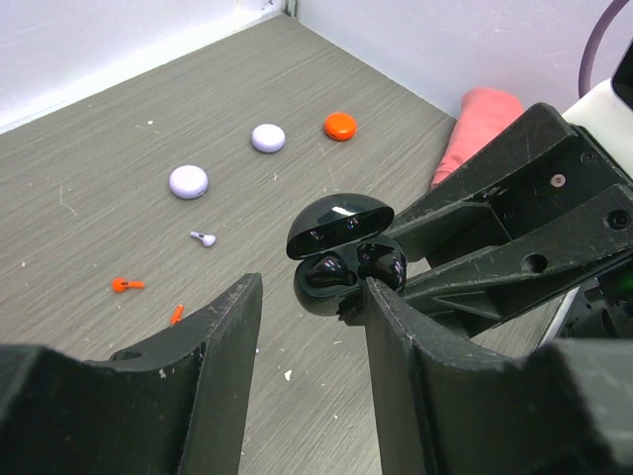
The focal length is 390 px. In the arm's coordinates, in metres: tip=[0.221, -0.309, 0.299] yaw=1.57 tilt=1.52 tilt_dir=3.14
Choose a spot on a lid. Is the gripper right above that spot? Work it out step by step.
Lid: pixel (341, 218)
Spot straight below the gripper: (309, 290)
Gap right in the picture ~ 0.010 m
Gap up in the picture ~ 0.021 m
Picture right, in the arm's axes = (cos(yaw), sin(yaw)) = (cos(1.57), sin(1.57)) = (0.001, 1.000)
Picture up, in the arm's axes = (-sin(yaw), cos(yaw)) = (-1.000, 0.001)
Move = gap right * picture right + gap up * picture up = 0.010 * (0.001, 1.000) + 0.021 * (-1.000, 0.001) = (-0.021, 0.010) m
Goal = tip + move = (0.221, -0.309) + (-0.021, 0.010) = (0.200, -0.299) m
Distance to move = sqrt((-0.021)**2 + 0.010**2) = 0.023 m
Lined up (within 0.02 m)? 0.023 >= 0.02, so no
